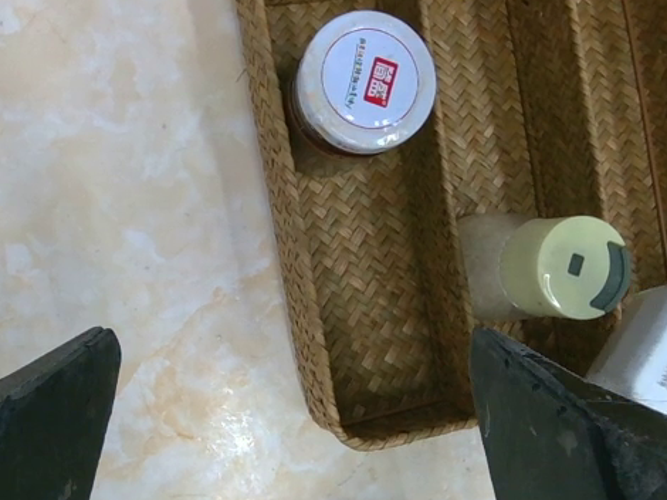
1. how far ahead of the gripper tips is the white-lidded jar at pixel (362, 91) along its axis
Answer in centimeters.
15 centimeters forward.
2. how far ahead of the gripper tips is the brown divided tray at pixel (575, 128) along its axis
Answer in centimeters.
20 centimeters forward.
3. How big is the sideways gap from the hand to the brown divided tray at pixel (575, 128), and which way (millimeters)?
Approximately 160 millimeters to the right.
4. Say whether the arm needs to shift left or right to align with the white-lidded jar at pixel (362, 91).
right
